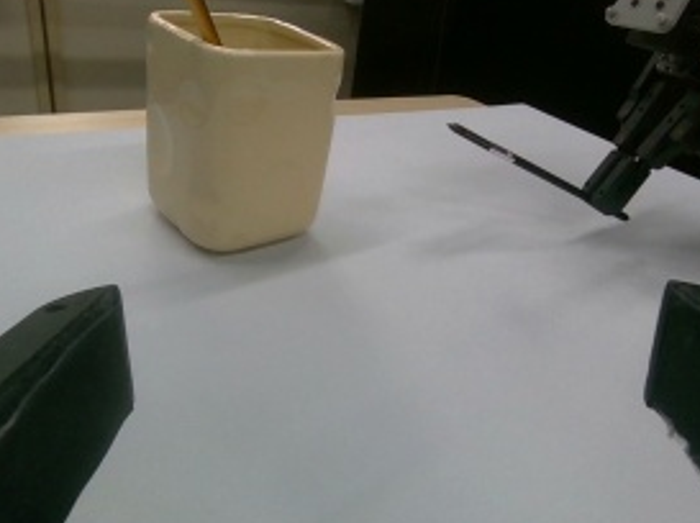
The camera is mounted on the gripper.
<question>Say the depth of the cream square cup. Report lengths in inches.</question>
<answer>10.0 inches</answer>
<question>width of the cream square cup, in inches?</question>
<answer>3.9 inches</answer>
